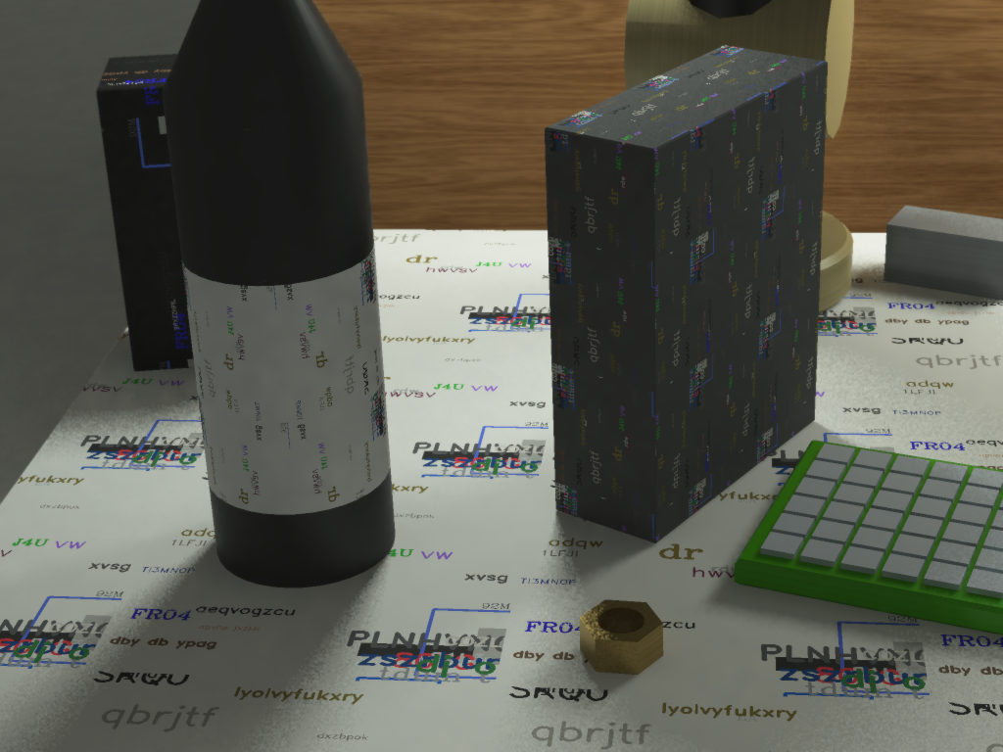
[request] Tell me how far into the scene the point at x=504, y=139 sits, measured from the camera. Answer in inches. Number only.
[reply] 63.4
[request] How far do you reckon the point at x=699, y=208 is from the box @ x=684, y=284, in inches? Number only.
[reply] 1.4
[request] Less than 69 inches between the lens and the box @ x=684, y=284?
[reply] Yes.
